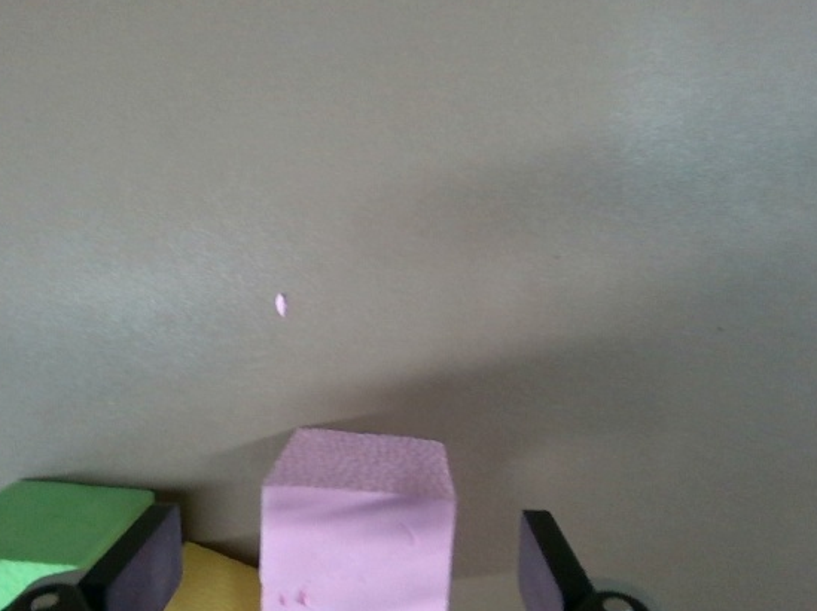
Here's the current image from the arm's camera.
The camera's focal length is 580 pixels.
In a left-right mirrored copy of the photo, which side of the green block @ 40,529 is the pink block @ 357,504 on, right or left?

Left.

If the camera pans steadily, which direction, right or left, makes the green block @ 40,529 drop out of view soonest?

Right.

